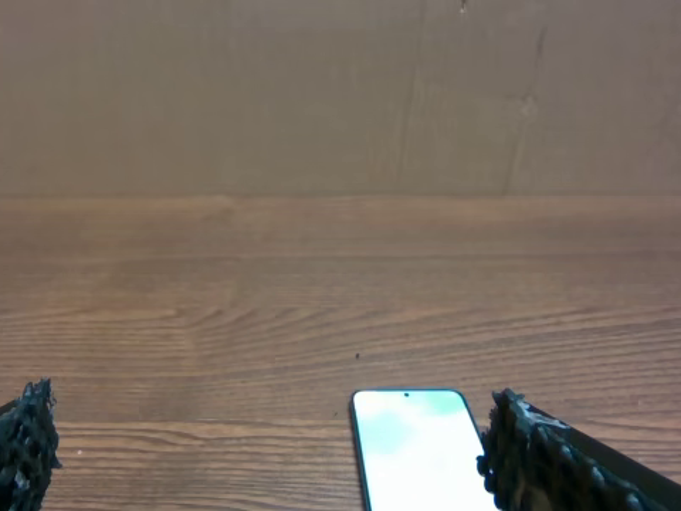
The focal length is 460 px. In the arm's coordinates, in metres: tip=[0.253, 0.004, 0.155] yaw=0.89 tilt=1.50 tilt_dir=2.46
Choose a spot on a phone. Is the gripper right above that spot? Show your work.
Phone: pixel (414, 427)
Where the gripper would land: below the picture
Offset right in the picture ≈ 0.089 m
Offset up in the picture ≈ 0.129 m
Picture right, in the arm's axes = (cos(yaw), sin(yaw)) = (cos(0.89), sin(0.89)) = (0.629, 0.777)
Picture up, in the arm's axes = (-sin(yaw), cos(yaw)) = (-0.777, 0.629)
Move = offset right × picture right + offset up × picture up = 0.089 × (0.629, 0.777) + 0.129 × (-0.777, 0.629) = (-0.044, 0.150) m
New position = tip + move = (0.253, 0.004) + (-0.044, 0.150) = (0.209, 0.154) m
Length of the move = √((-0.044)² + 0.150²) = 0.156 m
Lined up (within 0.02 m)? 0.156 ≥ 0.02, so no
